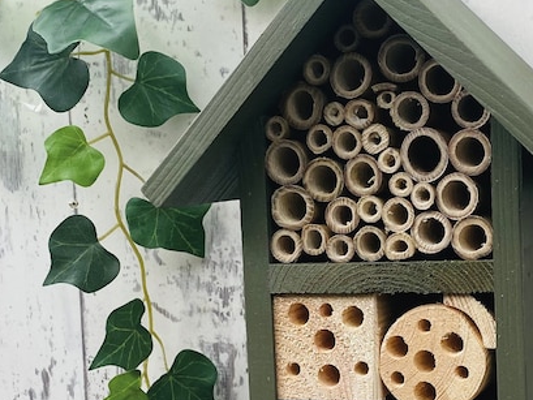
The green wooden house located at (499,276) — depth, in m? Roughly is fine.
0.51 m.
